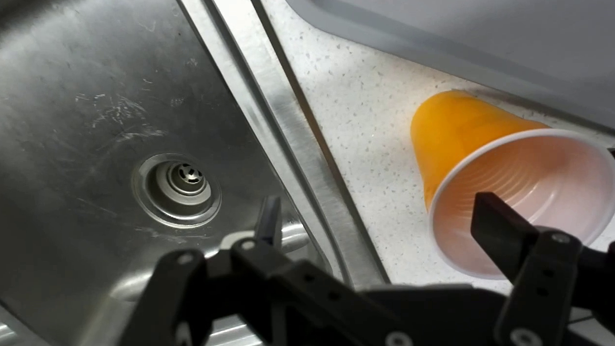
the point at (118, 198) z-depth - 48.1 centimeters.
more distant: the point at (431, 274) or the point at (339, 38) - The point at (431, 274).
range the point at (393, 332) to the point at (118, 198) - 49.1 centimeters.
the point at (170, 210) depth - 50.3 centimeters.
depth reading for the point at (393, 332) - 7.2 centimeters.
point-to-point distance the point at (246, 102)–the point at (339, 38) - 8.5 centimeters.
